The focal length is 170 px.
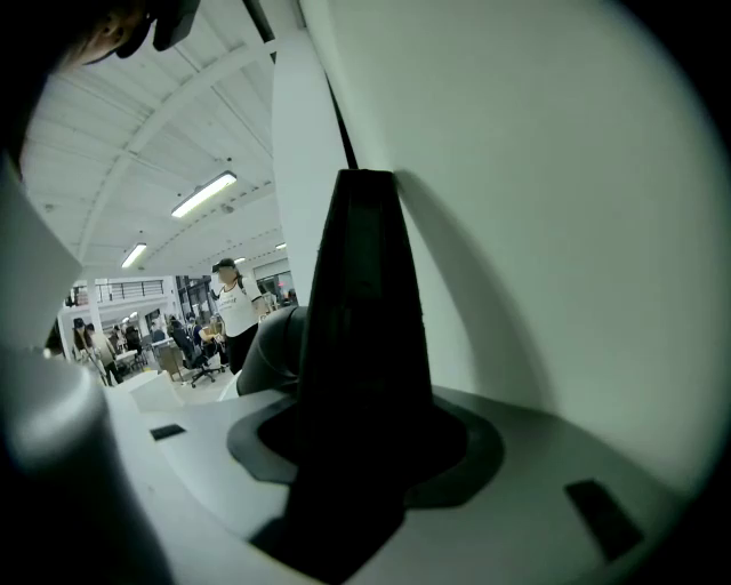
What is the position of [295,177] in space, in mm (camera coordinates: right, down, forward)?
(-197, -322, 402)

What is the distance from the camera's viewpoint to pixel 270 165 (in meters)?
1.895

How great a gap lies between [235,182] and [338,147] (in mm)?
2779

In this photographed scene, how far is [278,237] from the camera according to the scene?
4304mm

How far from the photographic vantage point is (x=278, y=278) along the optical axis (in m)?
4.551

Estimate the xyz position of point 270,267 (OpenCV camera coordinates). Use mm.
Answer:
(-2850, -774, 4663)

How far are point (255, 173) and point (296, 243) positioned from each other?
8.697ft

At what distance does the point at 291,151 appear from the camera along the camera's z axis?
394mm

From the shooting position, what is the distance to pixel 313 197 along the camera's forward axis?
40.5 cm

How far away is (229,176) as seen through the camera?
56.68 inches

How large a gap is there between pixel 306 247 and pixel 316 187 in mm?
163

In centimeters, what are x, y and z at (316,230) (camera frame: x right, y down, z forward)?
(-12.6, -16.3, 41.3)

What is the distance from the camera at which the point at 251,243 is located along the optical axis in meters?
4.364

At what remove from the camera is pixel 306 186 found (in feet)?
1.323

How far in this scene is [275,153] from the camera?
15.72 inches
